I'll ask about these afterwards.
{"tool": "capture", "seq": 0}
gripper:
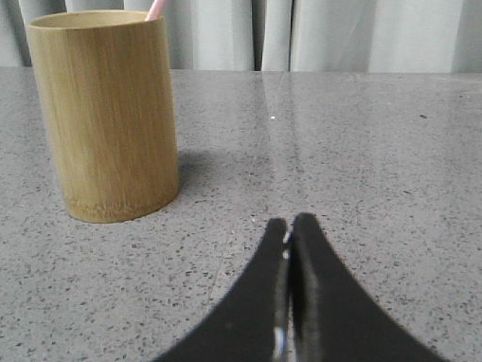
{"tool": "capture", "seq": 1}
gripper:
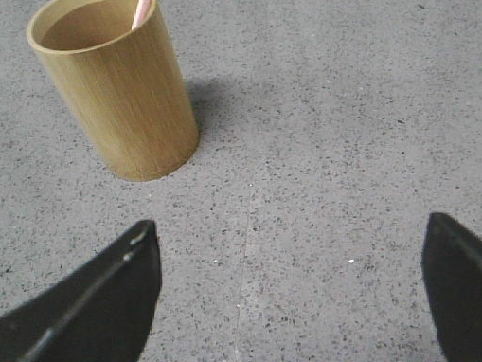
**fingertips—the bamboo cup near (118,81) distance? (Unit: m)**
0.213

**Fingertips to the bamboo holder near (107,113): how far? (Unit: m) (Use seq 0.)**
0.204

